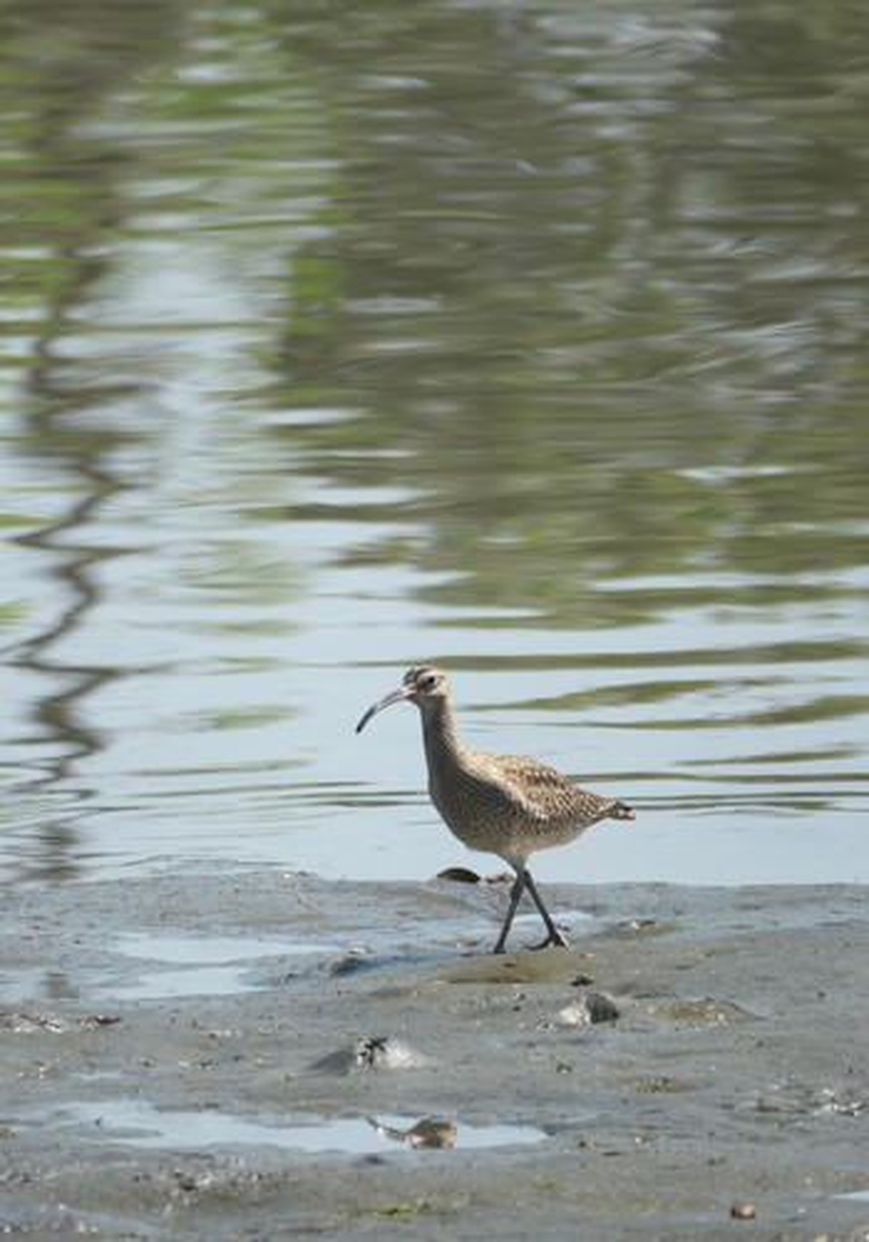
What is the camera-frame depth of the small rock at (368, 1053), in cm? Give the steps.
Edges: (310, 1068), (425, 1058)
Real size parallel to the image plane: about 24.2 cm
Size in pixels = sqrt((425 - 310)^2 + (1068 - 1058)^2) = 115 px
Focal length: about 7610 px
Distance from the camera = focal length * real size / size in pixels = 7610 * 24.2 / 115 = 1601.4 cm
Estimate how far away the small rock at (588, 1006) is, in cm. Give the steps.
Edges: (557, 1016), (620, 1009)
Real size parallel to the image plane: about 14.2 cm
Size in pixels = sqrt((620 - 557)^2 + (1016 - 1009)^2) = 63 px
Distance from the camera = focal length * real size / size in pixels = 7610 * 14.2 / 63 = 1715.3 cm
